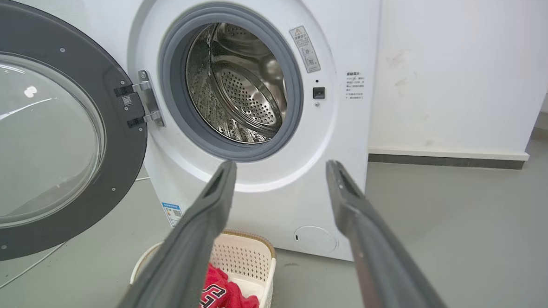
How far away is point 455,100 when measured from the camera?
2.842 feet

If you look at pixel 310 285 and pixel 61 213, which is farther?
pixel 310 285

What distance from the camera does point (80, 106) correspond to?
0.444 m

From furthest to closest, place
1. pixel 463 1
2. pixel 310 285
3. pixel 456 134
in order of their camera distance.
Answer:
pixel 456 134, pixel 463 1, pixel 310 285

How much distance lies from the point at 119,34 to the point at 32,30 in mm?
149

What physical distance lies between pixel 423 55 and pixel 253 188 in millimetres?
797

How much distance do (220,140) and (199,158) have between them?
0.074 metres

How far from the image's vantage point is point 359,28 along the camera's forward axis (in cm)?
35.2

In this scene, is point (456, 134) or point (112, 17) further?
point (456, 134)

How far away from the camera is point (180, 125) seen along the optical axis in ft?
1.921

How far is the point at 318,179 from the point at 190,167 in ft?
1.145

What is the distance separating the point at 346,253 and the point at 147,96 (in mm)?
648

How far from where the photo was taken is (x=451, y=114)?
0.894 meters

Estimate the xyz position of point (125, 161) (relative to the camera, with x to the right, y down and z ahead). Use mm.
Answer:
(-353, 17, 540)

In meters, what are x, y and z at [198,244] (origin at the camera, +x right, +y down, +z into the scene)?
(-0.024, 0.029, 0.073)

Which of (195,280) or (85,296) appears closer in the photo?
(195,280)

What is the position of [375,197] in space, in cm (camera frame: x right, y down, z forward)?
(38.8, 16.9, 87.5)

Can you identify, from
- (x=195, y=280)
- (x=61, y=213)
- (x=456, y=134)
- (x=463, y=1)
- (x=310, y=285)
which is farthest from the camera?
(x=456, y=134)

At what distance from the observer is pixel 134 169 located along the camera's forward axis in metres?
0.566

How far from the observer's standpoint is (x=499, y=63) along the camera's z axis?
2.514ft

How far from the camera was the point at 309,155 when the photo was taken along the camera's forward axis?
1.663ft

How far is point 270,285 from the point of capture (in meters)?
0.454

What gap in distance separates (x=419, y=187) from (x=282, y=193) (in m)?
0.647
